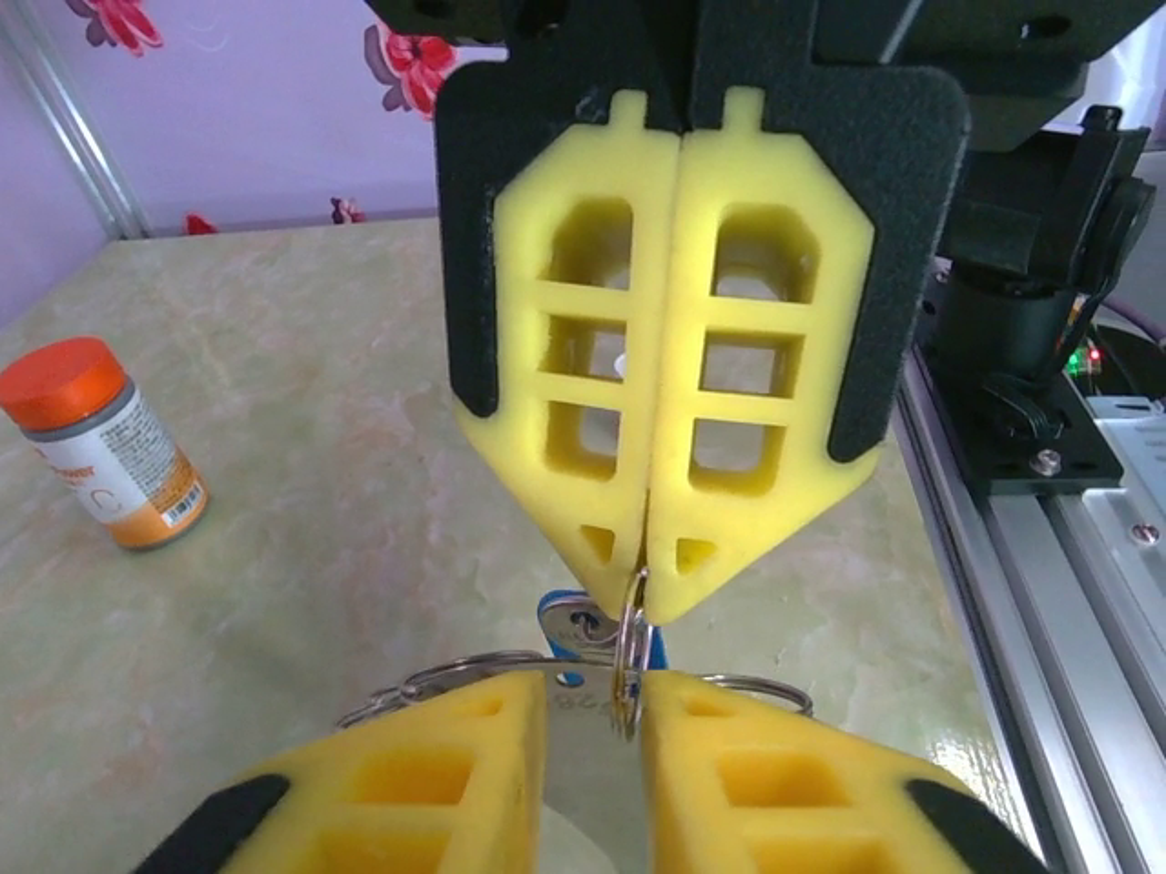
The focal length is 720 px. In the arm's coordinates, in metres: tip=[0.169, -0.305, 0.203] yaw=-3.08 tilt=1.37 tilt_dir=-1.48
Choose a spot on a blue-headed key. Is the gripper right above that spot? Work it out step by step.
Blue-headed key: at (580, 625)
Spot straight below the gripper: (591, 660)
Error right in the picture ≈ -0.002 m
Error up in the picture ≈ 0.011 m
Picture right, in the arm's axes = (cos(yaw), sin(yaw)) = (cos(-3.08), sin(-3.08)) = (-0.998, -0.062)
Picture up, in the arm's axes = (-sin(yaw), cos(yaw)) = (0.062, -0.998)
Move = error right · picture right + error up · picture up = -0.002 · (-0.998, -0.062) + 0.011 · (0.062, -0.998) = (0.003, -0.011) m
New position = tip + move = (0.169, -0.305) + (0.003, -0.011) = (0.172, -0.316) m
Distance to move = √(0.003² + (-0.011)²) = 0.011 m
Lined up (within 0.02 m)? 0.011 < 0.02, so yes
